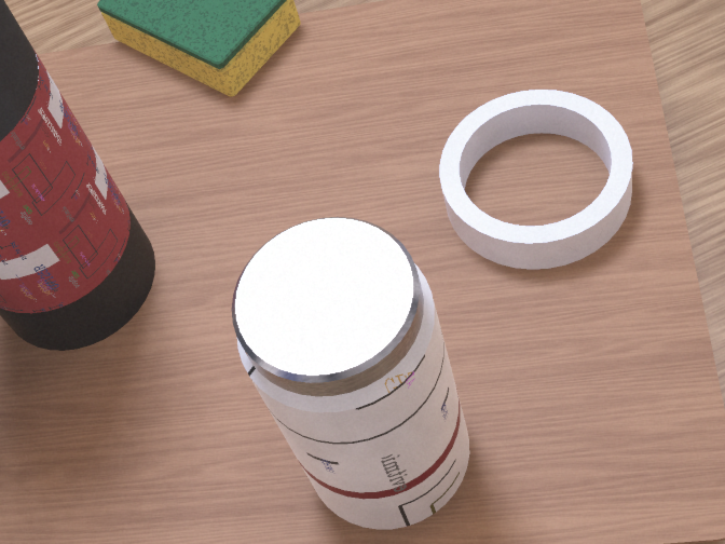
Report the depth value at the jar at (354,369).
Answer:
41.2 centimetres
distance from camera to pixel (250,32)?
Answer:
67.4 centimetres
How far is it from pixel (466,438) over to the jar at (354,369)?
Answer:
13.6 centimetres
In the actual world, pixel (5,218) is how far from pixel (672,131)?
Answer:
34.1 centimetres
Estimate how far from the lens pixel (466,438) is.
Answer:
53.1 centimetres
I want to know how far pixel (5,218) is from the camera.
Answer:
52.2 centimetres
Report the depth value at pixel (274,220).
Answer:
63.8 centimetres
